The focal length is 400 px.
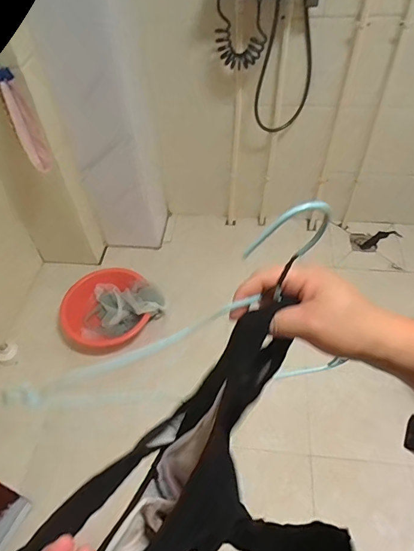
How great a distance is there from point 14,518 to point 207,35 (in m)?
1.619

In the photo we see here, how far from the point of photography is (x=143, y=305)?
1493 mm

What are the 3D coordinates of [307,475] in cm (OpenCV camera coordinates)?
(31.0, 61.9, 124.1)

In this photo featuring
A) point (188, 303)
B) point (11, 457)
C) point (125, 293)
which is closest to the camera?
point (11, 457)

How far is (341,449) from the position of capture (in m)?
1.328

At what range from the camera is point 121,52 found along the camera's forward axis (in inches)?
52.52

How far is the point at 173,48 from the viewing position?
1338 millimetres

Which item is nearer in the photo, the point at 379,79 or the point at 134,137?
the point at 379,79

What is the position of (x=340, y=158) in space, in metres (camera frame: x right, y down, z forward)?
(0.554, -0.491, 1.666)

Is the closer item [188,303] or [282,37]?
[282,37]

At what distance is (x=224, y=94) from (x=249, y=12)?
0.308m

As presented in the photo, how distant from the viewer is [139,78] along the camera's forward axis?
141.1 cm

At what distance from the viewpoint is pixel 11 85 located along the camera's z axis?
3.588 feet

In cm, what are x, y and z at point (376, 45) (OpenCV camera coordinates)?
(54.8, -74.6, 129.0)

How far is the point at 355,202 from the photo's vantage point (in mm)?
1829

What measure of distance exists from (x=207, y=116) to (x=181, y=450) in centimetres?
140.2

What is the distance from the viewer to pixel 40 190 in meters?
1.561

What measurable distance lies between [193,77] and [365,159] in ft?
2.552

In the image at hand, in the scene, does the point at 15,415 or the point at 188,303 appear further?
the point at 188,303

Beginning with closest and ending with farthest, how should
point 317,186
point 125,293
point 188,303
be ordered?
1. point 125,293
2. point 317,186
3. point 188,303

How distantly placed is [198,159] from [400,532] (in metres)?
1.462

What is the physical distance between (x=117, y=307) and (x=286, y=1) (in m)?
1.186

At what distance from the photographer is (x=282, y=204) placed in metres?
1.843
